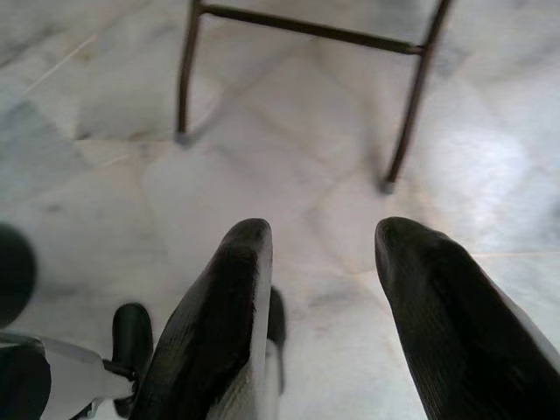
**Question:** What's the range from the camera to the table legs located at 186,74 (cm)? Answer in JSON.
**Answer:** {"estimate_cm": 66.5}

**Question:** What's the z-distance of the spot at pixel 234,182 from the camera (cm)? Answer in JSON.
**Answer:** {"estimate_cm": 70.7}

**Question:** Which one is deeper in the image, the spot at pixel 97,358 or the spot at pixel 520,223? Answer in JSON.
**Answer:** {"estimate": "spot at pixel 520,223"}

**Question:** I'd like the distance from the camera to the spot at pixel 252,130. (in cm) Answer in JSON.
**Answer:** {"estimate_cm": 73.5}

